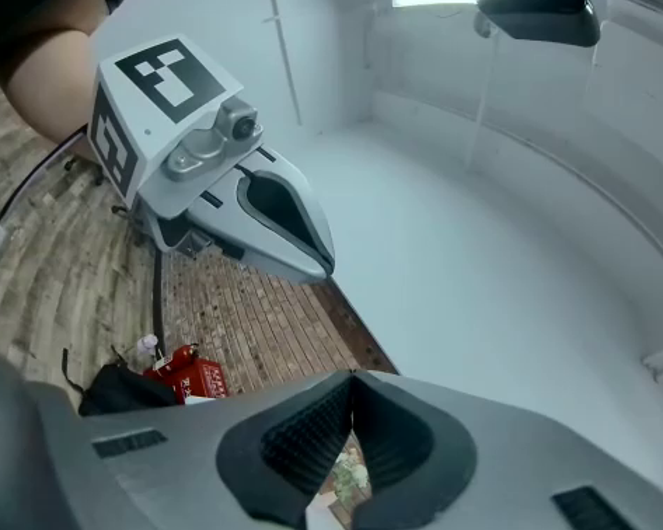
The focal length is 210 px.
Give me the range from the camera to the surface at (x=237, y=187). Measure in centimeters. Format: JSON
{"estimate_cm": 13}
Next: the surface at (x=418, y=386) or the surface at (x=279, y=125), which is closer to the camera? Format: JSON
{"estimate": "surface at (x=418, y=386)"}
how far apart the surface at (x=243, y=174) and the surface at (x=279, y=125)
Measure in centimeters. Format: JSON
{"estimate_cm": 261}
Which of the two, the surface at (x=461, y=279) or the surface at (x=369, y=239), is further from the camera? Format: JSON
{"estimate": "surface at (x=369, y=239)"}
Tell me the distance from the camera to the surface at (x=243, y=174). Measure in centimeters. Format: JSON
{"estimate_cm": 14}
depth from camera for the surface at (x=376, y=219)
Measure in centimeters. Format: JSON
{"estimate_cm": 147}
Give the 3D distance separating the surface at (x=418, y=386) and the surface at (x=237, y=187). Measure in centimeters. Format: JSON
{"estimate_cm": 16}
